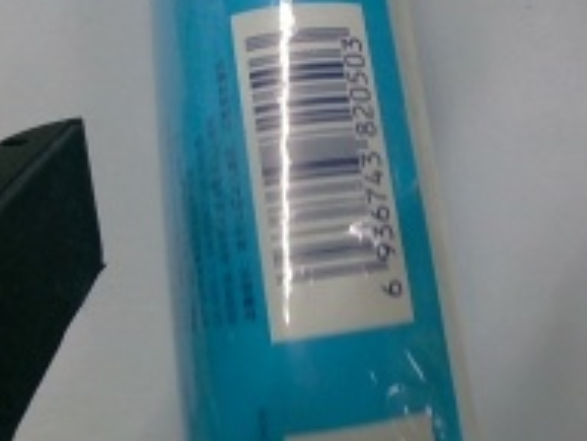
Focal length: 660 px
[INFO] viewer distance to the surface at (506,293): 16.9 centimeters.
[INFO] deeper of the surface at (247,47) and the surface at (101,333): The surface at (101,333).
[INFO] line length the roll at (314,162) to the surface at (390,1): 4.0 centimeters.
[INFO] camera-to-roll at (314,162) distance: 11.8 centimeters.
